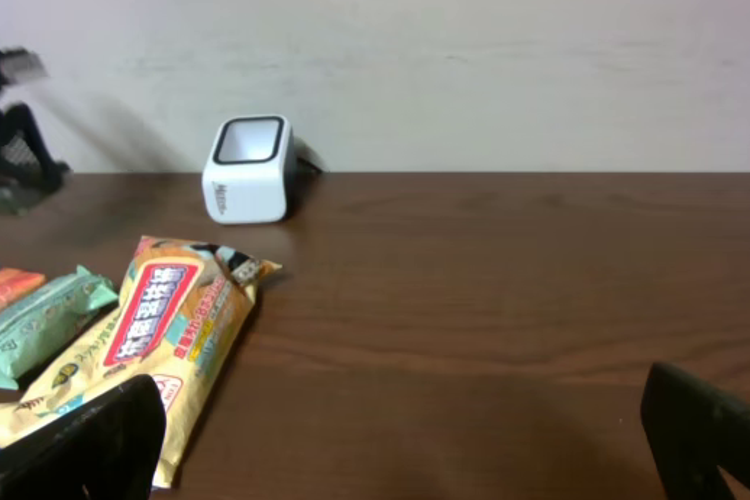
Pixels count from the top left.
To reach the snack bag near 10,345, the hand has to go left.
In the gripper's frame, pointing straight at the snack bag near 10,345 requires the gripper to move down.
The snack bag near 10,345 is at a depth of 0.318 meters.
